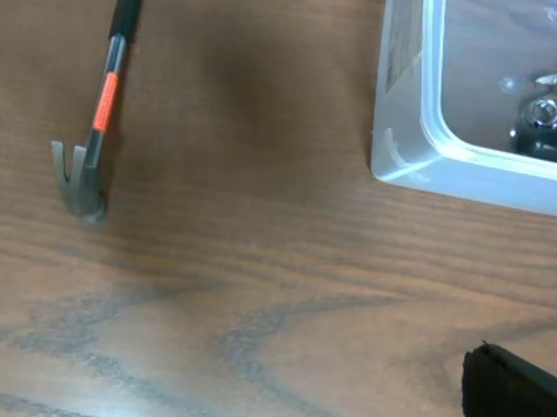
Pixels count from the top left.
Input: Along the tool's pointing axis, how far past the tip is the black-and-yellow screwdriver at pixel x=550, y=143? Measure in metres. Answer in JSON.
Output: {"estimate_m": 0.218}
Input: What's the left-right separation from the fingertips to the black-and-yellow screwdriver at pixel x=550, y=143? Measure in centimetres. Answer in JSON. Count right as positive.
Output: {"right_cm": 20.5}
